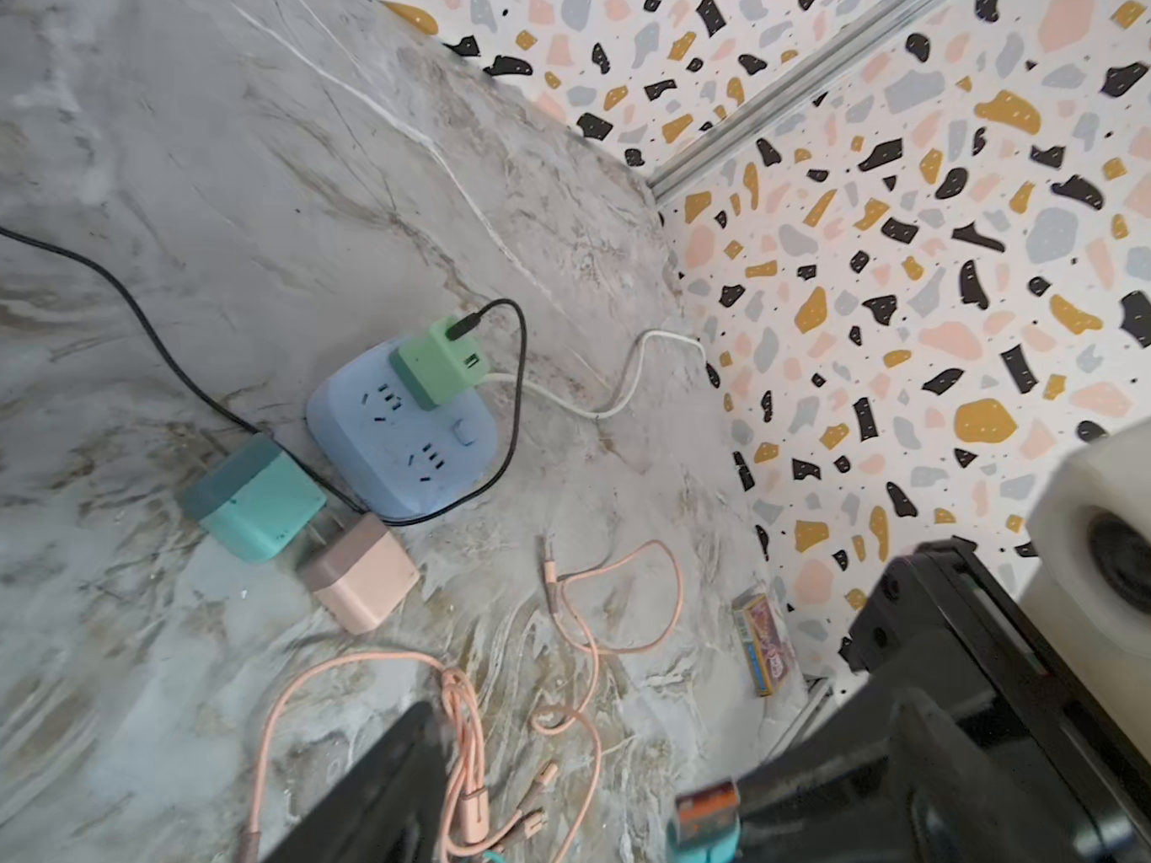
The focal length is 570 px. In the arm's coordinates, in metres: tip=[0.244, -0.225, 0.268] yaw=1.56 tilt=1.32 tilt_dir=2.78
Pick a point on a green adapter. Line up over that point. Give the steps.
Green adapter: at (440, 367)
Going straight down, the gripper lands at: (128, 816)
Offset right in the image ≈ 0.035 m
Offset up in the image ≈ 0.202 m
Image right, in the arm's axes = (cos(yaw), sin(yaw)) = (cos(1.56), sin(1.56)) = (0.011, 1.000)
Image up, in the arm's axes = (-sin(yaw), cos(yaw)) = (-1.000, 0.011)
Move = offset right × image right + offset up × image up = 0.035 × (0.011, 1.000) + 0.202 × (-1.000, 0.011) = (-0.202, 0.037) m
Target = tip + move = (0.244, -0.225) + (-0.202, 0.037) = (0.042, -0.188) m
Distance to move = √((-0.202)² + 0.037²) = 0.205 m
Lined up before moving (within 0.02 m)? 0.205 ≥ 0.02, so no
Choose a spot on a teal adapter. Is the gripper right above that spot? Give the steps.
Teal adapter: at (254, 501)
Going straight down, the gripper lands at: (128, 816)
Offset right in the image ≈ -0.013 m, after correcting for the viewing angle (in raw pixels, the point is right of the landing spot)
Offset up in the image ≈ 0.113 m
Image right, in the arm's axes = (cos(yaw), sin(yaw)) = (cos(1.56), sin(1.56)) = (0.011, 1.000)
Image up, in the arm's axes = (-sin(yaw), cos(yaw)) = (-1.000, 0.011)
Move = offset right × image right + offset up × image up = -0.013 × (0.011, 1.000) + 0.113 × (-1.000, 0.011) = (-0.113, -0.012) m
Target = tip + move = (0.244, -0.225) + (-0.113, -0.012) = (0.131, -0.237) m
Distance to move = √((-0.113)² + (-0.012)²) = 0.114 m
Lined up (within 0.02 m)? 0.114 ≥ 0.02, so no
